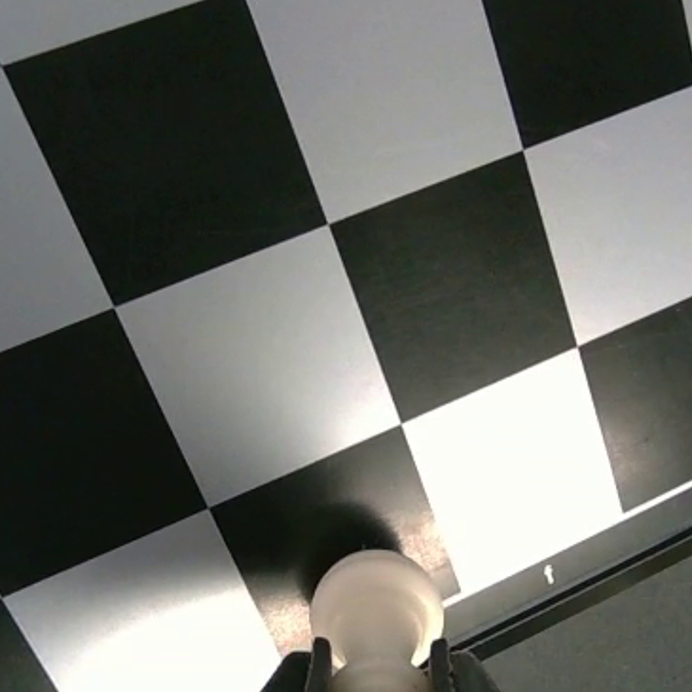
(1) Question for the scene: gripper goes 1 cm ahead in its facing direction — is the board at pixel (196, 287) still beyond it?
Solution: yes
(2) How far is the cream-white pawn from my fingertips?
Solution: 1.3 cm
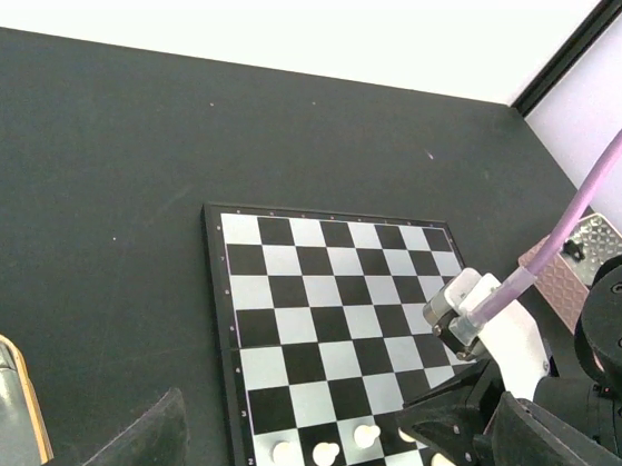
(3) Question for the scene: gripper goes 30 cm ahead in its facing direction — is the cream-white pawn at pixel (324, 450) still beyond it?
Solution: no
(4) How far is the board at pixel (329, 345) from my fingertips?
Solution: 26.3 cm
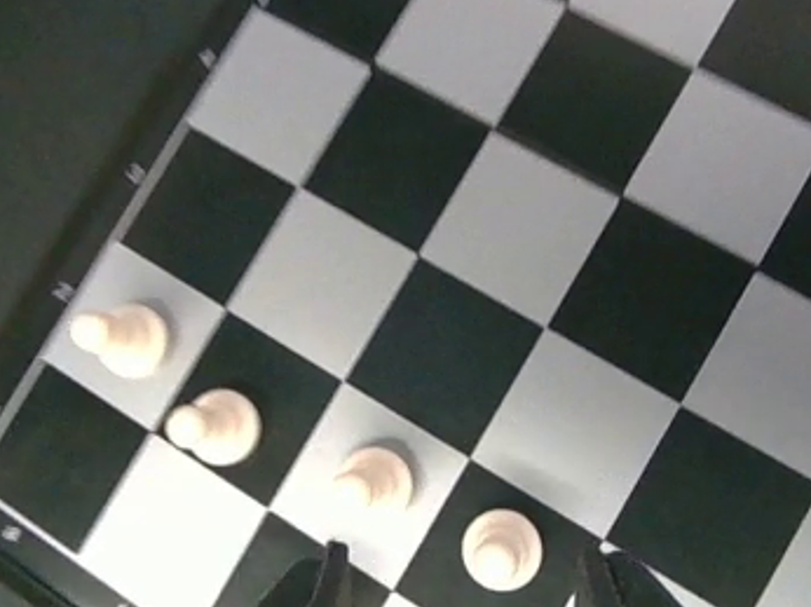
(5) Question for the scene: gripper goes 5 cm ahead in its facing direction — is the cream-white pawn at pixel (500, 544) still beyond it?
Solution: yes
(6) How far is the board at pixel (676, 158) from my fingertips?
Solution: 12.5 cm
